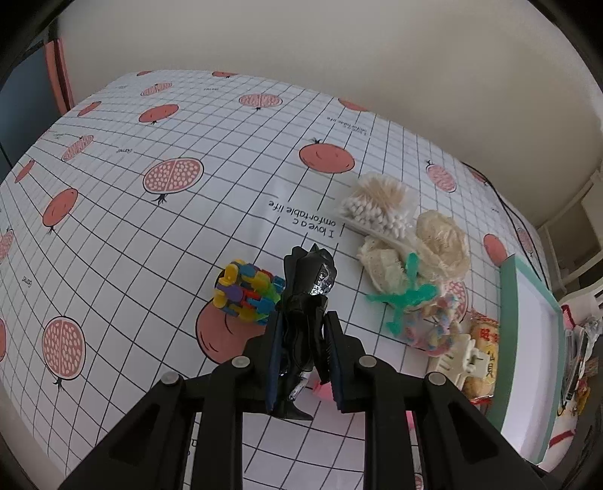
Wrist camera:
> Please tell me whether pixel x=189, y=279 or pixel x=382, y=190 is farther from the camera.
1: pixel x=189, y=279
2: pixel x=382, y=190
2
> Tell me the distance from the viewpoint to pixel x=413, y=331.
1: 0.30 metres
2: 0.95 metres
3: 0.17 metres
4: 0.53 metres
3
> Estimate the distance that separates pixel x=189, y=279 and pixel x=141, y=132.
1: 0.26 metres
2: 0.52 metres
1
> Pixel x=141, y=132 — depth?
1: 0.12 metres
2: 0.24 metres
2
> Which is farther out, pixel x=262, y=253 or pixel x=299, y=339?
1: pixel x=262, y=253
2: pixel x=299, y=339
1
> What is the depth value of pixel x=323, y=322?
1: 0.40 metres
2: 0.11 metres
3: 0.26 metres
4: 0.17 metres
2
